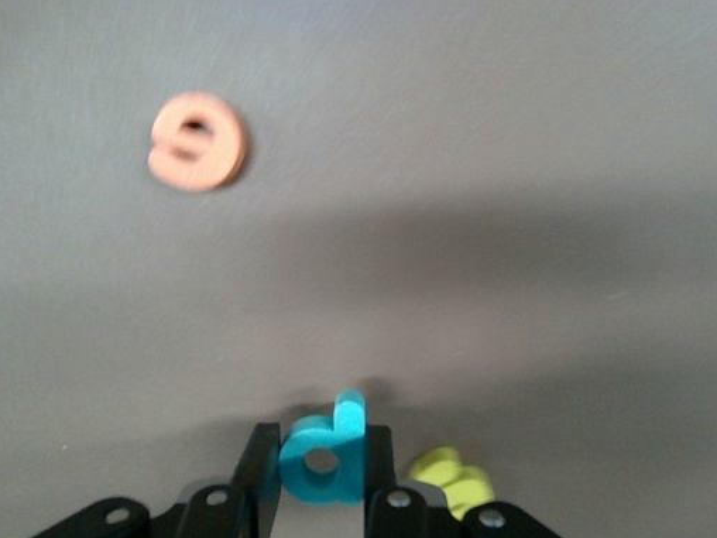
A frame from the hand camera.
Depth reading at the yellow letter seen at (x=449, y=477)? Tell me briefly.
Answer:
Roughly 0.17 m from the viewpoint.
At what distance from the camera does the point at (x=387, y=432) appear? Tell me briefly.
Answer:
That's 0.15 m.
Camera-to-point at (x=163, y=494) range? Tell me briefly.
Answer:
Its depth is about 0.18 m.
